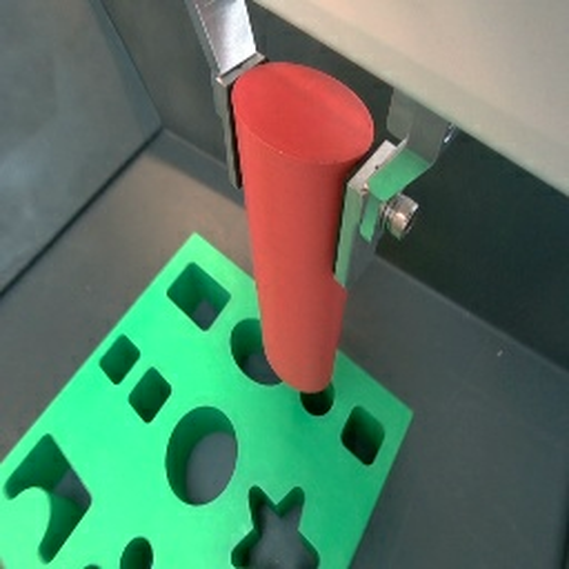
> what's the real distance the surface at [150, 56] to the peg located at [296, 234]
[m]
around 0.399 metres
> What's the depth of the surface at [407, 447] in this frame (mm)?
around 288 millimetres
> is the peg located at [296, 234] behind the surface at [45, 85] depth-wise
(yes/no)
no
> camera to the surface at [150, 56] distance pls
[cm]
around 43.3 centimetres
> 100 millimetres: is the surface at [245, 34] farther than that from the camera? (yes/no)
yes
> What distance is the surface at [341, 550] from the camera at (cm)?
around 21.9 centimetres
